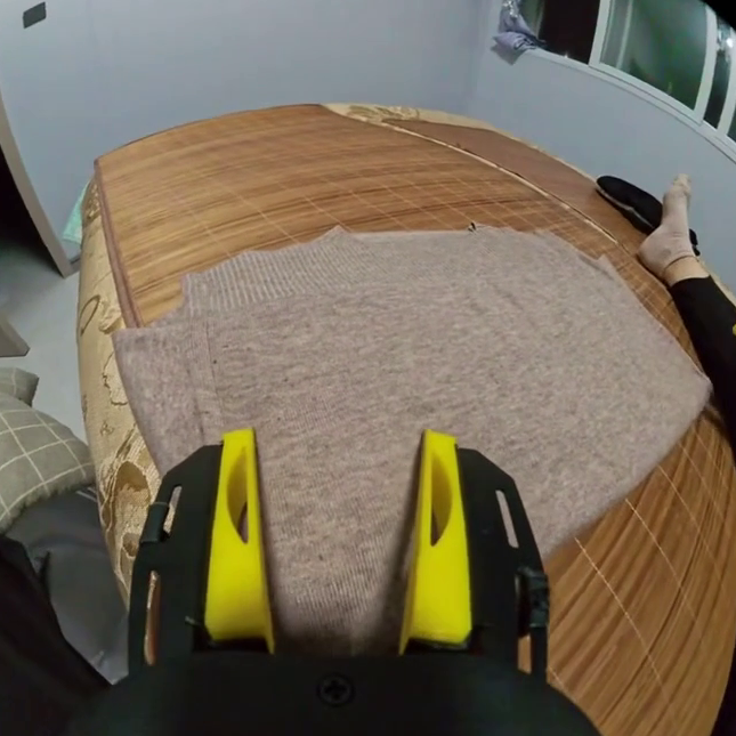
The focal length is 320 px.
From this vantage point, how far off is the bamboo mat near column 297, row 168, in m? Just the number.
0.534
Which one is farther, camera-wise: the spot at pixel column 88, row 418 or the spot at pixel column 380, row 188?
spot at pixel column 380, row 188
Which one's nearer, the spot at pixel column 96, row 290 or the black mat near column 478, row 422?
not found
